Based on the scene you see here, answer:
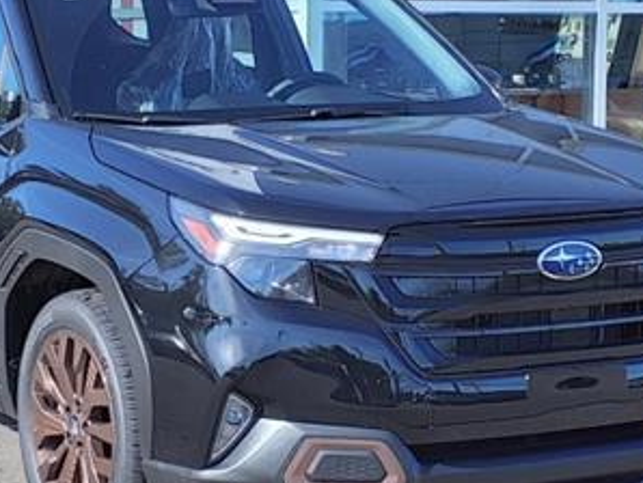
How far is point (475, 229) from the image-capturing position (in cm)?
448

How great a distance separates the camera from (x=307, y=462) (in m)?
4.38

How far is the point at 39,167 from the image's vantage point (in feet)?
16.7

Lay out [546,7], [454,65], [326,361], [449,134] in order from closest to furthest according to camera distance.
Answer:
[326,361] → [449,134] → [454,65] → [546,7]

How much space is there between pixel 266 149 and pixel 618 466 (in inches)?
52.7

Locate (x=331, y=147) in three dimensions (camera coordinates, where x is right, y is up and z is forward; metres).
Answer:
(0.03, 0.28, 4.95)

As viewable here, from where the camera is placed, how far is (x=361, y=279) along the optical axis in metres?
4.38

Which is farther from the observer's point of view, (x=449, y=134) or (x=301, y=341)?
(x=449, y=134)

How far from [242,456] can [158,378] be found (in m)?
0.34

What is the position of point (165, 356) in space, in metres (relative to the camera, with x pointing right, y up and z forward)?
(-0.42, -0.31, 4.55)

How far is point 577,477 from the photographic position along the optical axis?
4.61 m

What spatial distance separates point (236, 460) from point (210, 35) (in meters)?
1.89

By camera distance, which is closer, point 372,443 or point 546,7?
point 372,443

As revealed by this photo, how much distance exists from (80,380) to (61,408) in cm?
16

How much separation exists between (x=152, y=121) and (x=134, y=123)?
59 mm

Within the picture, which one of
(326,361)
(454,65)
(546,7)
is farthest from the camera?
(546,7)

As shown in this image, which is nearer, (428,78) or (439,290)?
(439,290)

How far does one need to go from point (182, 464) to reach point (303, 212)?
0.77m

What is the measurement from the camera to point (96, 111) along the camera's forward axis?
17.3ft

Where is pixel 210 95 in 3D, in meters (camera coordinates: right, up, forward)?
(-0.36, 0.48, 5.50)

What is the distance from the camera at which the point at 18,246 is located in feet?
16.8

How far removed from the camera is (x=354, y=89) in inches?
226

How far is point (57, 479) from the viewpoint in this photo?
17.0ft
